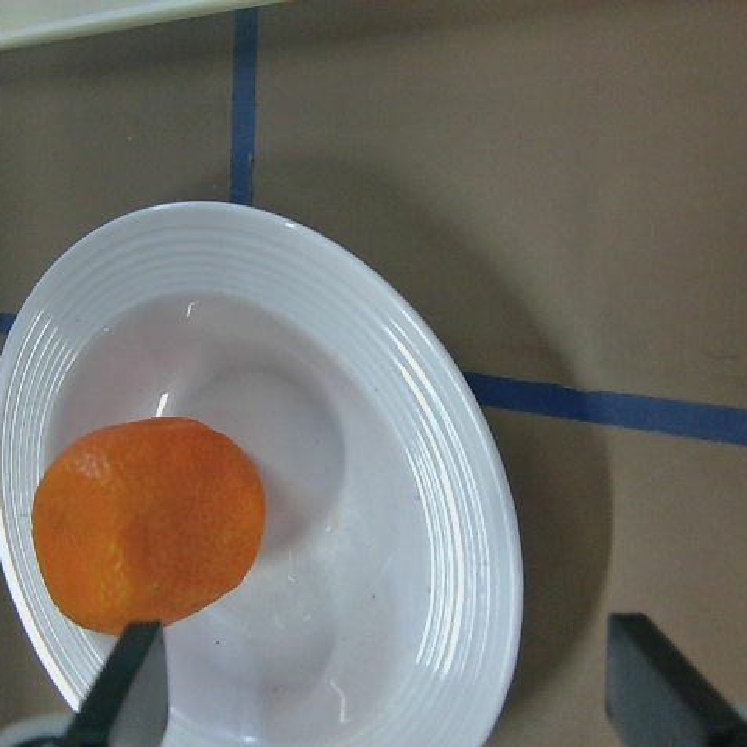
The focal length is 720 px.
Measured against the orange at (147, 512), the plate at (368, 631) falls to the right in the image.
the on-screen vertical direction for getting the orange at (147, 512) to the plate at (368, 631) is down
